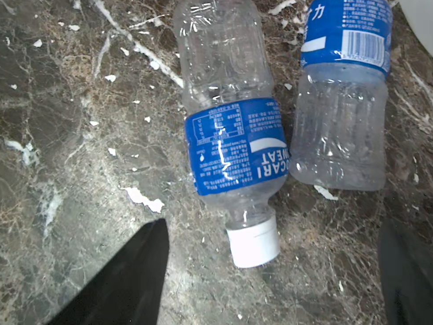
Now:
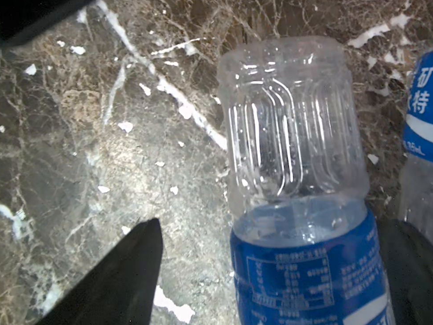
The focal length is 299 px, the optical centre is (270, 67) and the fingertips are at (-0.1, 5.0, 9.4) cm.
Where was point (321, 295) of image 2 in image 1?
[236, 129]
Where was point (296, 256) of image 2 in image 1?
[221, 109]
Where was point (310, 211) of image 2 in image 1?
[234, 96]
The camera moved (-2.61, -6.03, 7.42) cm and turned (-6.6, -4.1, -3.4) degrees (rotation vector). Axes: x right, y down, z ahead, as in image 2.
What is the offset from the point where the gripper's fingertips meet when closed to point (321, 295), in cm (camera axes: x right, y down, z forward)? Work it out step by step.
In image 1: (236, 129)
Lens distortion: small
Corrected for the turn = (236, 129) rotated by (6.6, 4.1, 3.4) degrees = (255, 92)
Parallax in y = 92 − 295 = -203 px
Pixels from centre = 92 − 67 = 25 px
Depth = (focal length × move down − pixels from centre × move ahead) ÷ parallax = (299 × (-6.03) − 25 × 7.42) ÷ (-203) = (-1802.97 − 185.5) ÷ (-203) = -1988.47 ÷ (-203) = 9.8 cm
Right of the camera ≈ 1.7 cm
Down from the camera ≈ 7.0 cm
Offset = (right, down, depth) − fingertips = (1.7, 7.0, 9.8) − (-0.1, 5.0, 9.4) = (1.8, 2.0, 0.4) cm
Between the fingers? no
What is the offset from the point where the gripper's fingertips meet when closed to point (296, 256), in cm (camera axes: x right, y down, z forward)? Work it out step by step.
In image 1: (221, 109)
Lens distortion: small
Corrected for the turn = (221, 109) rotated by (6.6, 4.1, 3.4) degrees = (242, 72)
Parallax in y = 72 − 256 = -184 px
Pixels from centre = 72 − 67 = 5 px
Depth = (focal length × move down − pixels from centre × move ahead) ÷ parallax = (299 × (-6.03) − 5 × 7.42) ÷ (-184) = (-1802.97 − 37.1) ÷ (-184) = -1840.07 ÷ (-184) = 10.0 cm
Right of the camera ≈ 0.9 cm
Down from the camera ≈ 5.9 cm
Offset = (right, down, depth) − fingertips = (0.9, 5.9, 10.0) − (-0.1, 5.0, 9.4) = (1.0, 0.9, 0.6) cm
Between the fingers? maybe
